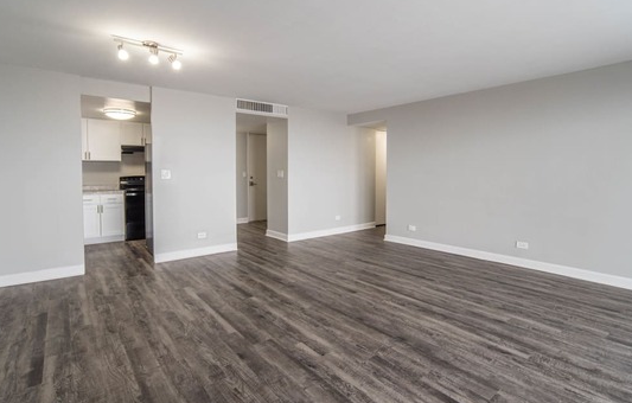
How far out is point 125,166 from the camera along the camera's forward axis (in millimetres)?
6722

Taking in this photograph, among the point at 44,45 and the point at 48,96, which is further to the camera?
the point at 48,96

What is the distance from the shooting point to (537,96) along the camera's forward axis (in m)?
4.45

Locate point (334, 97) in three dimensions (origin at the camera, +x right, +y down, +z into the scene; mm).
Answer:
(309, -1772, 5387)

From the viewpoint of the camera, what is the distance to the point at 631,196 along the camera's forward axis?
3854mm

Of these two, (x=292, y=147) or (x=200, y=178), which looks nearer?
(x=200, y=178)

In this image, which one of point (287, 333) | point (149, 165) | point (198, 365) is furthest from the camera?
point (149, 165)

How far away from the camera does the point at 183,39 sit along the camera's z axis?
291 cm

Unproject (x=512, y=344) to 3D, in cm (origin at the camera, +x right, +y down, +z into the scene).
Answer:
(153, 111, 263)

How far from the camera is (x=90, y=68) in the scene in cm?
366

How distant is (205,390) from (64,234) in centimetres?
332

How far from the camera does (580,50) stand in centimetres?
336

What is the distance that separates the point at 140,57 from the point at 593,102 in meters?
5.37

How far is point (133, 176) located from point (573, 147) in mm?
7539

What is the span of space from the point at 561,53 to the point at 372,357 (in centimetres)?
364

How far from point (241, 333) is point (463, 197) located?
4162 mm

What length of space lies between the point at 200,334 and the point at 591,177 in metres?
4.79

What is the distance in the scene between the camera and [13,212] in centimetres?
368

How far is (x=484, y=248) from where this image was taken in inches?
202

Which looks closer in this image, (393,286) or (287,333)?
(287,333)

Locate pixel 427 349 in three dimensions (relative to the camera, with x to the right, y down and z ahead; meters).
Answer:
(0.84, 1.11, 2.53)

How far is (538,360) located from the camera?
241 cm

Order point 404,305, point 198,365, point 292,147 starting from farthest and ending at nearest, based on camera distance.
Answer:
point 292,147
point 404,305
point 198,365
